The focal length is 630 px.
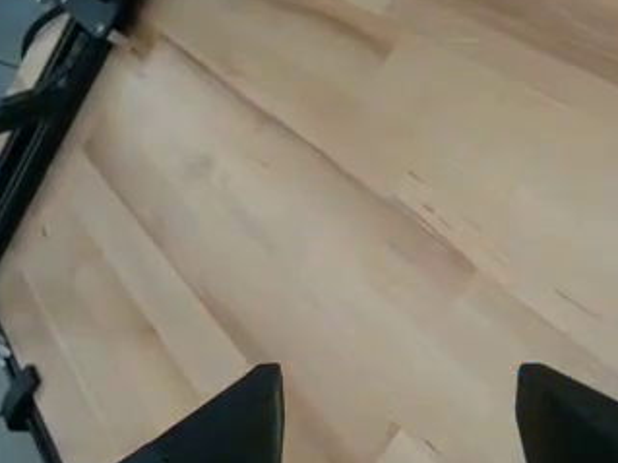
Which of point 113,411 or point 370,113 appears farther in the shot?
point 113,411

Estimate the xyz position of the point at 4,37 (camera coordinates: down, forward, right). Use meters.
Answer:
(-0.245, 0.847, -0.386)

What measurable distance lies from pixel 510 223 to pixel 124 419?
33.1cm

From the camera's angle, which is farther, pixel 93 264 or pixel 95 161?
pixel 95 161

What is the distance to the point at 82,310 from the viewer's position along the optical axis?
563 mm

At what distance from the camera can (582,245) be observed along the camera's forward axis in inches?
11.50

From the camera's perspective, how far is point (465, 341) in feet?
1.039

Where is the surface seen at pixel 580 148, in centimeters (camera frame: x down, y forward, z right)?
(-4.1, 30.6, 13.4)

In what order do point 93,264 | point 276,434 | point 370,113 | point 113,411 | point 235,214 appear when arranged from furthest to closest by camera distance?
point 93,264, point 113,411, point 235,214, point 370,113, point 276,434

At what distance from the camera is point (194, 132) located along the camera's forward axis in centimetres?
52.2

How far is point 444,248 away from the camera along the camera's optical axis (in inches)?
13.42

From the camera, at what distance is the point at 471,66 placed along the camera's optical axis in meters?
0.362

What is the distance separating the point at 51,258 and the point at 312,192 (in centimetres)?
32.9

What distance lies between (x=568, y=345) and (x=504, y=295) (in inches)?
1.62

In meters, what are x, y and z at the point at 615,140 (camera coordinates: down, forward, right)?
(-0.044, 0.296, 0.147)

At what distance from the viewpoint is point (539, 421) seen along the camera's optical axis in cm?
9.3

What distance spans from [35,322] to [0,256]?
124 millimetres

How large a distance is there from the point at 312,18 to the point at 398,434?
298 mm

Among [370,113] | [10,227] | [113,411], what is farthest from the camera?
[10,227]

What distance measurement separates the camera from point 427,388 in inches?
12.77

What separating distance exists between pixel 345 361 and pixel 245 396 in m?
0.281

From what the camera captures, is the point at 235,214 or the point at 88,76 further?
the point at 88,76

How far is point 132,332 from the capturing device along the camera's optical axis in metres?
0.506
